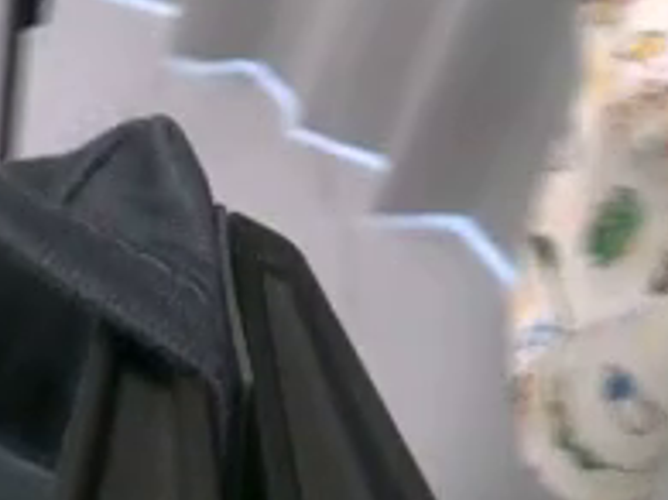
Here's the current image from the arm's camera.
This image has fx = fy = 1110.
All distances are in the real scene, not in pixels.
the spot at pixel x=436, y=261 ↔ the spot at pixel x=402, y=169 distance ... 0.5 ft
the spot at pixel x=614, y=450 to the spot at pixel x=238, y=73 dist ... 3.9 ft
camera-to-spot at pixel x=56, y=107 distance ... 5.3 ft
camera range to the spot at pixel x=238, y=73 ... 5.8 ft
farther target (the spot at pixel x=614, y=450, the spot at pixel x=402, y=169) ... the spot at pixel x=402, y=169
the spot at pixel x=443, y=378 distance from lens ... 4.8 ft
